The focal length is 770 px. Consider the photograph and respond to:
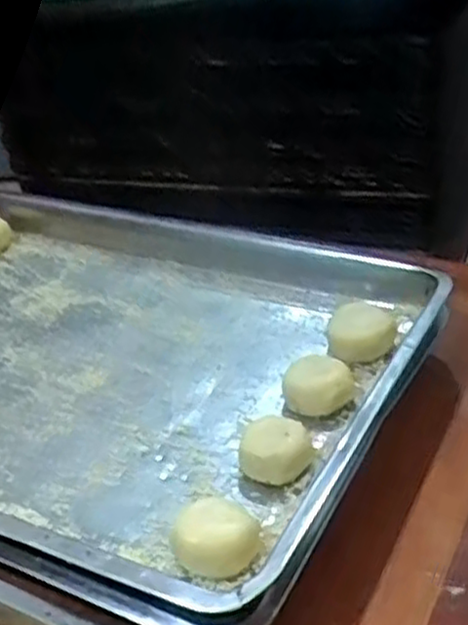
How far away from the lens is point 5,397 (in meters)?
0.66

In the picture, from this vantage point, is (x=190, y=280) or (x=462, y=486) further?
(x=190, y=280)

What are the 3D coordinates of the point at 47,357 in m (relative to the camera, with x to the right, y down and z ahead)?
(-0.167, 0.041, 0.700)

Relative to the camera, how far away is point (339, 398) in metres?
0.59

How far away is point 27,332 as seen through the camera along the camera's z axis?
0.74 m

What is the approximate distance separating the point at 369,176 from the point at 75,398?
1.462 feet

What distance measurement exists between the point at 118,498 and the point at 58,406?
129mm

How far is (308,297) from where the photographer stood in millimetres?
734

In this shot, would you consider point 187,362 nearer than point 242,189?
Yes

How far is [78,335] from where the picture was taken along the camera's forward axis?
2.376 feet

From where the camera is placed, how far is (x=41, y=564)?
48.5cm

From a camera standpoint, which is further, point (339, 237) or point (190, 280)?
point (339, 237)

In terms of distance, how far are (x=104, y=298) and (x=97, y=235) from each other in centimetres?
12.9

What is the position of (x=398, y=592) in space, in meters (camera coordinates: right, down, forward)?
(0.107, 0.181, 0.485)

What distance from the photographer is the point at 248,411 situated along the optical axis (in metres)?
0.61

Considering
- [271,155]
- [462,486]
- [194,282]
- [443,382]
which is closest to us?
[462,486]

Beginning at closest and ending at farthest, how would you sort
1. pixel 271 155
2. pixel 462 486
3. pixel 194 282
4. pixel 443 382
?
1. pixel 462 486
2. pixel 443 382
3. pixel 194 282
4. pixel 271 155

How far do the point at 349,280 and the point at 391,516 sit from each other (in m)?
0.25

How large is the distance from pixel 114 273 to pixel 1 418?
8.81 inches

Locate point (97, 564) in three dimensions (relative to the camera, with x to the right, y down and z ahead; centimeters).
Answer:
(-8.0, 14.6, 44.2)

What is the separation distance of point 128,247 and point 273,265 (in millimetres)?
189

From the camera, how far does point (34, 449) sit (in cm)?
59.9

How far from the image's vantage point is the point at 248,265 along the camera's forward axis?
785mm
